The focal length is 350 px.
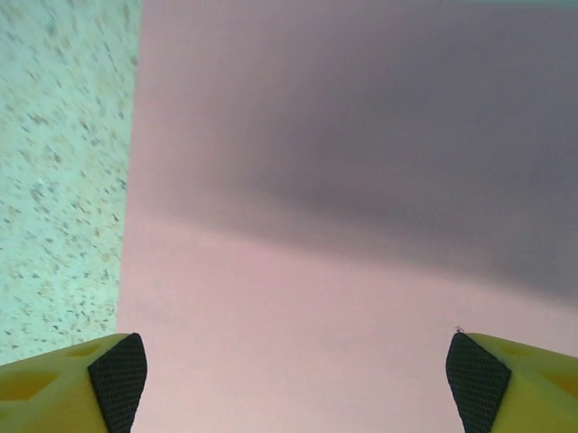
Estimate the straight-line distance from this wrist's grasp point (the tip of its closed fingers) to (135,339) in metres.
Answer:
0.04

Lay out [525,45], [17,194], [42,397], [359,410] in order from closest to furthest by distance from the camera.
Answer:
1. [42,397]
2. [525,45]
3. [359,410]
4. [17,194]

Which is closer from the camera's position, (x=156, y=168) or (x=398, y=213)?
(x=398, y=213)

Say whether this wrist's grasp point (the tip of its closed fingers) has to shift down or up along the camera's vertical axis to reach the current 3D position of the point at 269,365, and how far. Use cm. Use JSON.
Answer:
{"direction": "down", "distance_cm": 2.5}

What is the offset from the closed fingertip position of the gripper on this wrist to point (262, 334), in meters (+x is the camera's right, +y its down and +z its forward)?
(-0.013, 0.012, 0.051)

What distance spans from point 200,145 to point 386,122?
72 mm

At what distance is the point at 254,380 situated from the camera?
0.484 ft

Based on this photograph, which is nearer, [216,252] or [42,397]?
[42,397]

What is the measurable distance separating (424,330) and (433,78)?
88 mm

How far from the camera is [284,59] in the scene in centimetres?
12.8

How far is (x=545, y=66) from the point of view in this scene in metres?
0.11

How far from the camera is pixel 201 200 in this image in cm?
14.3

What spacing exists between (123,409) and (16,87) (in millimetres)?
154

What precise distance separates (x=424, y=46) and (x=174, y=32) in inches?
3.67

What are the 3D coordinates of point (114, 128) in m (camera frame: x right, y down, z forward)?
(-0.075, -0.039, 0.149)

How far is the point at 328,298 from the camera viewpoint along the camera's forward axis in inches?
5.33

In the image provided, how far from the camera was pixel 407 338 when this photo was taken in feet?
0.43

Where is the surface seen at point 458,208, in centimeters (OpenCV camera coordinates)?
(5.7, -0.4, 12.0)

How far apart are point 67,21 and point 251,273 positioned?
132 mm

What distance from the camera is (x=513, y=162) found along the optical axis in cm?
11.5

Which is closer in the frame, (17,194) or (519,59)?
(519,59)

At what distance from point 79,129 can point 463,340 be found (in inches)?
6.50

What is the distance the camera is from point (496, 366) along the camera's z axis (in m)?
0.07

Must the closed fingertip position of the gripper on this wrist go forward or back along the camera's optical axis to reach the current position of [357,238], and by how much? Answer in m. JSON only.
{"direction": "forward", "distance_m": 0.037}

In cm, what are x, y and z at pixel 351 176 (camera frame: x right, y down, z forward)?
(2.2, -1.6, 12.8)

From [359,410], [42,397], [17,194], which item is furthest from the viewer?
[17,194]

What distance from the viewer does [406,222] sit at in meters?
0.12
